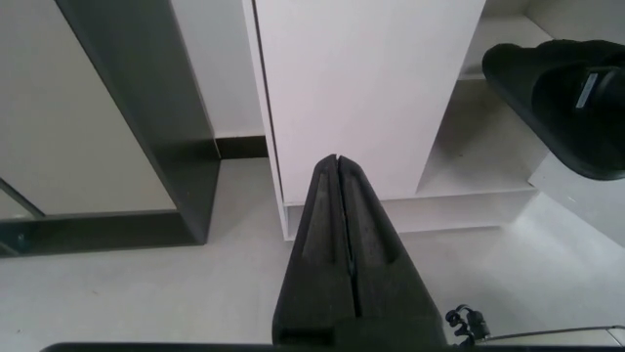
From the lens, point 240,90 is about 73 cm away.
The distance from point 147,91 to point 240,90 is 27 cm.
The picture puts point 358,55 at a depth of 39 cm.
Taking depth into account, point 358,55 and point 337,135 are 13 cm apart.
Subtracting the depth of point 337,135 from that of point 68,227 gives 20 cm.
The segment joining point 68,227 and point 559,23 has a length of 101 cm.
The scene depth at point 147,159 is 50 cm.
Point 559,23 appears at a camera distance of 51 cm.
